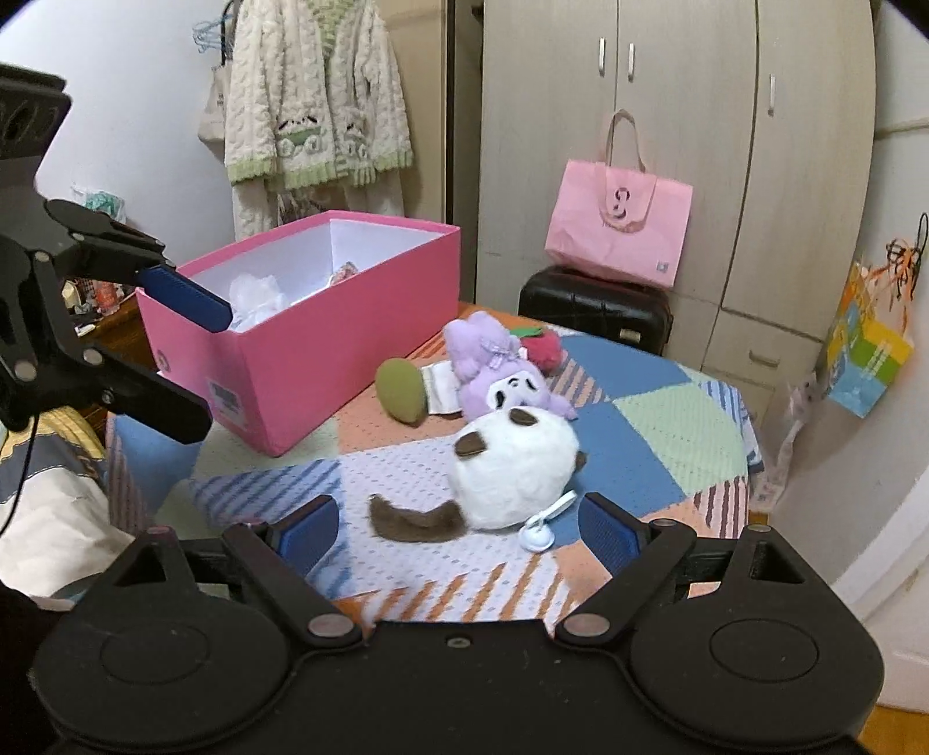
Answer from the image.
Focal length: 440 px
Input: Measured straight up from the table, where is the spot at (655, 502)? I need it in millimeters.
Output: about 0 millimeters
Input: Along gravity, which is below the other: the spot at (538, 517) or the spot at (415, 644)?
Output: the spot at (538, 517)
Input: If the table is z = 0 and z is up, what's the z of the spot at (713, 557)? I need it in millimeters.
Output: about 154 millimeters
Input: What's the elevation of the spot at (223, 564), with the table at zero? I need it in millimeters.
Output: about 151 millimeters
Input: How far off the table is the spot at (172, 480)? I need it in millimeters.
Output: about 0 millimeters
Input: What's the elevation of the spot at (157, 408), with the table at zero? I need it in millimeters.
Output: about 147 millimeters
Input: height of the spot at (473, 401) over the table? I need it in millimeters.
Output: about 37 millimeters
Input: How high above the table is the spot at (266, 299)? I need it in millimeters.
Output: about 55 millimeters
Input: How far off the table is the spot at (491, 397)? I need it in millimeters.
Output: about 40 millimeters
